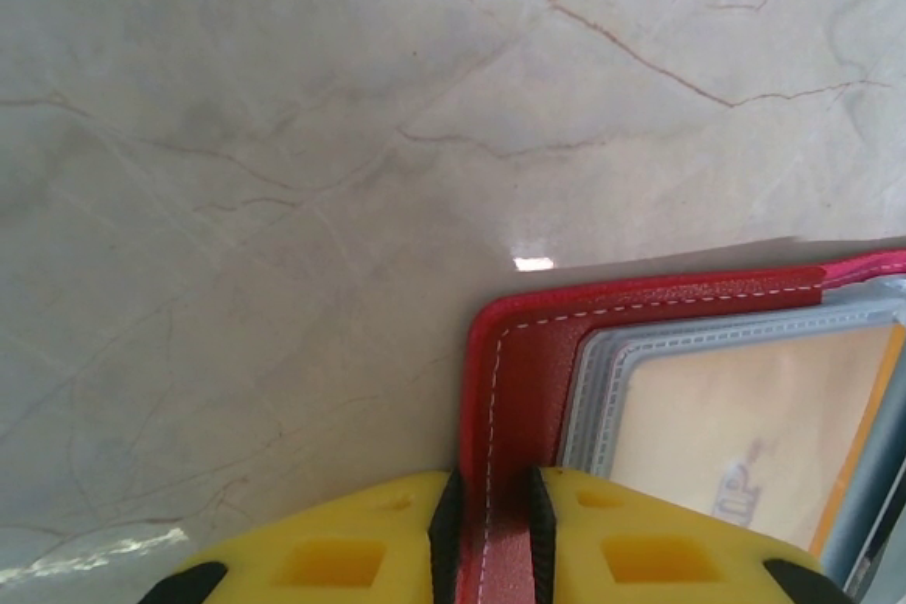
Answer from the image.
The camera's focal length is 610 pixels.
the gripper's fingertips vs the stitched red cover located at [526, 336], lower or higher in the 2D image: Lower
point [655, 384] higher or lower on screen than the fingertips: Higher
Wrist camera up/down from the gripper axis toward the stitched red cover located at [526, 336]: Up
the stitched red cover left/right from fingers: 4 mm to the right
